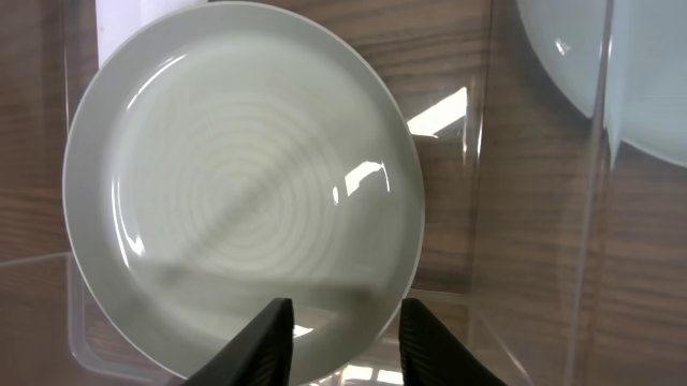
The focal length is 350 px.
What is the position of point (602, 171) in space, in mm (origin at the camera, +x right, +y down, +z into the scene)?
(120, -9, 158)

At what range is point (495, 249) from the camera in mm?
170

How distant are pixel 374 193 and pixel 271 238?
6.1 centimetres

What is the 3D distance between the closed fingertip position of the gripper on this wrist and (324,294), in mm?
92

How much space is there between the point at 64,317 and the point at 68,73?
161 mm

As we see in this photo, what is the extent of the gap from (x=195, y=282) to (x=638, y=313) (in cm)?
22.4

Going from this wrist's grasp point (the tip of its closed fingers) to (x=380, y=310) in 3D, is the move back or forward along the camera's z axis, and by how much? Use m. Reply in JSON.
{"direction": "forward", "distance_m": 0.081}

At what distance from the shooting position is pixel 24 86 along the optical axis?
8.88 inches

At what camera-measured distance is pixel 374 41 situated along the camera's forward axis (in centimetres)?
17.5

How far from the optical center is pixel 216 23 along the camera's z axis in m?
0.171

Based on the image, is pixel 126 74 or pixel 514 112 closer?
pixel 514 112

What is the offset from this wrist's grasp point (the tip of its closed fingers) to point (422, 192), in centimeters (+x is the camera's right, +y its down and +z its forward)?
(4.0, -3.4, 7.6)

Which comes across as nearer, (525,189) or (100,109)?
(525,189)

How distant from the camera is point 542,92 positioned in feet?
0.527

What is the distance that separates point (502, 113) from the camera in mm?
165

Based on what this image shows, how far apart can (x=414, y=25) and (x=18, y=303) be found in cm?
31.2

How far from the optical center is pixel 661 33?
5.88 inches

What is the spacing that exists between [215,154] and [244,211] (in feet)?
0.114

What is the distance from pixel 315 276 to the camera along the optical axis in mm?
185

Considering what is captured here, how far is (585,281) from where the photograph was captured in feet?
0.534

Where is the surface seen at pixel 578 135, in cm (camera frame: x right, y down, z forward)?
(10.9, -2.6, 15.9)

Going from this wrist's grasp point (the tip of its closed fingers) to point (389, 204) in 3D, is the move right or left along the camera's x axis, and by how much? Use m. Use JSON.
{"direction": "right", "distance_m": 0.024}

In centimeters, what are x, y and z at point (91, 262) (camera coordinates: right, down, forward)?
(-14.3, 4.1, 19.9)

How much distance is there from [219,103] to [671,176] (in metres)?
0.217
